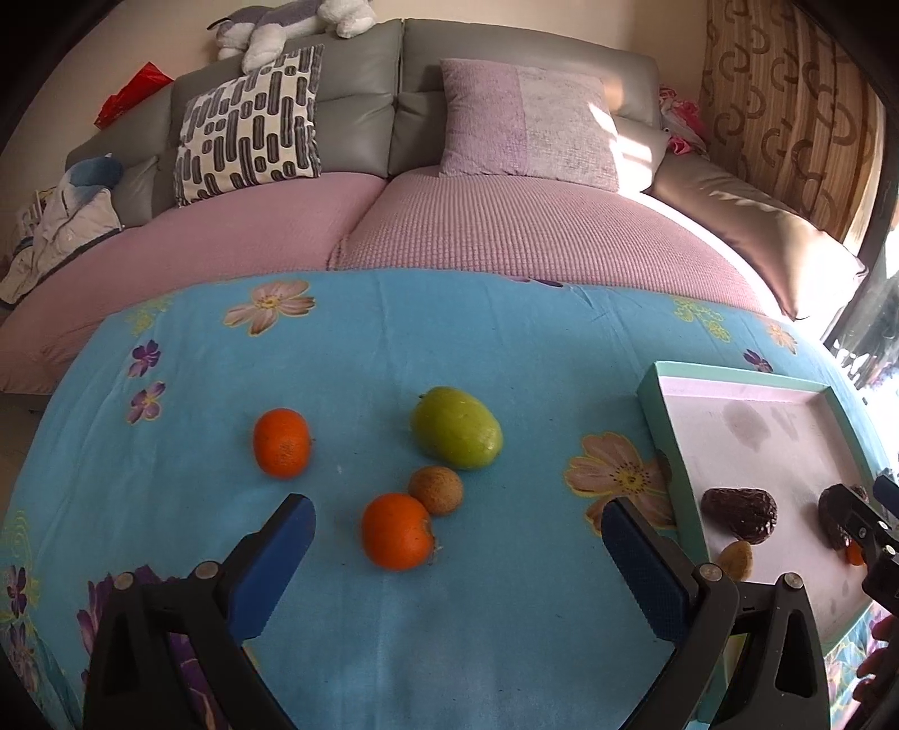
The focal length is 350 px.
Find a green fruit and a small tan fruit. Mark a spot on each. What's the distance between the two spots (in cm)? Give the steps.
Green fruit: pixel (454, 427), depth ≈ 17.1 cm
Small tan fruit: pixel (435, 487), depth ≈ 16.1 cm
Offset across the image ≈ 3.0 cm
Depth offset = 17.1 − 16.1 = 1.0 cm
Distance = √(offset across the image² + depth offset²) = √(3.0² + 1.0²) = 3.2 cm
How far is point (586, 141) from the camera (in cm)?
52.8
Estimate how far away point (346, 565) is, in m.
0.148
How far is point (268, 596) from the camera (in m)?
0.068
